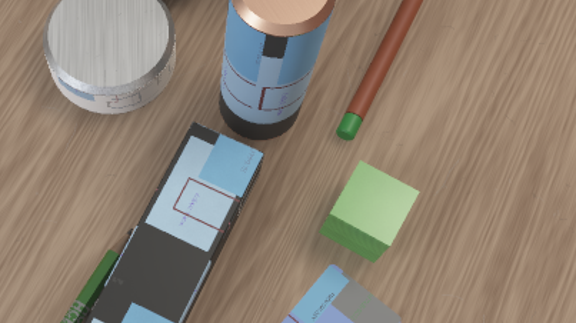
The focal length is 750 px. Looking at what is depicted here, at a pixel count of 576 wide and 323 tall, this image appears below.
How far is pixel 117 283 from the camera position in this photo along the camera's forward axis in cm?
41.1

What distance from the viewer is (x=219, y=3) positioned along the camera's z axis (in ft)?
1.743

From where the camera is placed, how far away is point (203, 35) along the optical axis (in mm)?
520

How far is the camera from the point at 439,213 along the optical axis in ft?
1.616

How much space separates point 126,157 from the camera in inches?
18.88

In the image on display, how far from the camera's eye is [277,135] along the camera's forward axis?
19.31 inches

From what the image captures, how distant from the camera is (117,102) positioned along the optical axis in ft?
1.544

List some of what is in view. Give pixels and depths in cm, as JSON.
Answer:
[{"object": "pencil", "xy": [73, 316], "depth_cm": 42.7}, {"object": "can", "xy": [110, 46], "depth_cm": 46.9}]

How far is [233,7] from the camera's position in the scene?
1.247 feet
